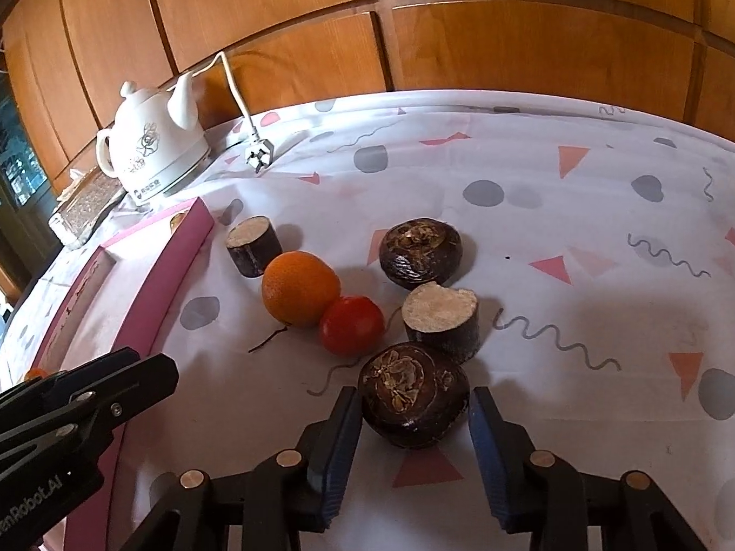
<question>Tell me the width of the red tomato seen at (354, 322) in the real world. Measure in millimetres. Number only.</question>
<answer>30</answer>
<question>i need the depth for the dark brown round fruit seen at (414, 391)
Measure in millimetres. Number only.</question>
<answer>118</answer>
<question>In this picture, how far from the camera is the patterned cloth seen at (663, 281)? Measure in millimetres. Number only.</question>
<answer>162</answer>
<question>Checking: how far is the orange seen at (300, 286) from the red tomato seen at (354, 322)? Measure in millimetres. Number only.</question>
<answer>32</answer>
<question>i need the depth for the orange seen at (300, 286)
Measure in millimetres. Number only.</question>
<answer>149</answer>
